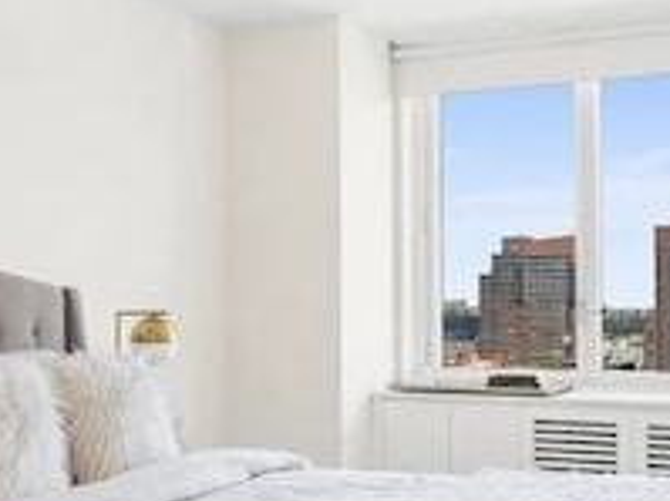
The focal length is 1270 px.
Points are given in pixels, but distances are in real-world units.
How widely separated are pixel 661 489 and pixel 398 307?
9.32 feet

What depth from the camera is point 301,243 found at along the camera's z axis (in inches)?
216

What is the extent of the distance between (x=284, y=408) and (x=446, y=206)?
134 cm

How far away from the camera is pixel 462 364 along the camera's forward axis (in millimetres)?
6065

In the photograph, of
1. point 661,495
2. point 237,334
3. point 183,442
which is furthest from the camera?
point 237,334

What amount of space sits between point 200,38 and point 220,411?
1621 mm

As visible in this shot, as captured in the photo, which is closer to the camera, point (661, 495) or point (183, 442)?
point (661, 495)

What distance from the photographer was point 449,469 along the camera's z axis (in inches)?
217

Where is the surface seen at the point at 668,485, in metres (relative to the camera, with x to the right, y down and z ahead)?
(0.86, 0.62, 3.37)

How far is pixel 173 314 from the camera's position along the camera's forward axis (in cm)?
521

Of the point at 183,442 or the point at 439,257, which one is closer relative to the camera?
the point at 183,442

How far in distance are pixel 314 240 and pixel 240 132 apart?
24.1 inches

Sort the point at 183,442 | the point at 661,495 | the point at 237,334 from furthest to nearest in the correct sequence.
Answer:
1. the point at 237,334
2. the point at 183,442
3. the point at 661,495

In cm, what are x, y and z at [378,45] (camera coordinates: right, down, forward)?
(18, -92, 590)

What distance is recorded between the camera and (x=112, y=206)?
486 centimetres

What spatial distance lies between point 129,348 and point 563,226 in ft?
7.43

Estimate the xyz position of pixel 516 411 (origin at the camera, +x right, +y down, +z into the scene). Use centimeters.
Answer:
(76, 69, 546)

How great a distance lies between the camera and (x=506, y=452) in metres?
5.46

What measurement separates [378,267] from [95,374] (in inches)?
96.8

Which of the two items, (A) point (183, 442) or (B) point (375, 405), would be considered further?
(B) point (375, 405)

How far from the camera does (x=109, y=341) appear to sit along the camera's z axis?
4775 mm

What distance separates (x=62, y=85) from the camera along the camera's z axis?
461cm

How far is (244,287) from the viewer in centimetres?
559
